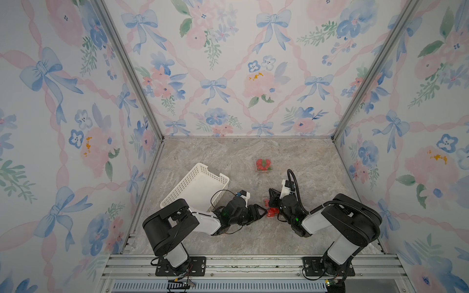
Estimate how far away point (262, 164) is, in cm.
106.0
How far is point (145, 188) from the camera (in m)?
1.040
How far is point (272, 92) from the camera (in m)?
1.022
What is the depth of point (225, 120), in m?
1.166
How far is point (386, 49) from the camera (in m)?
0.813
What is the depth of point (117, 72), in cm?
84.2
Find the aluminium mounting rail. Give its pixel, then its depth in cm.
(229, 274), 74.8 cm
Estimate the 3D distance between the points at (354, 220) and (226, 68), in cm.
83.7
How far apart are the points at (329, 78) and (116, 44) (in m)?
1.024
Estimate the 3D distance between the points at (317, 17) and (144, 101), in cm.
93.5
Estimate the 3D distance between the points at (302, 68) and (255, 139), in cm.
49.4
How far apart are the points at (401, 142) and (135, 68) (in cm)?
126.2
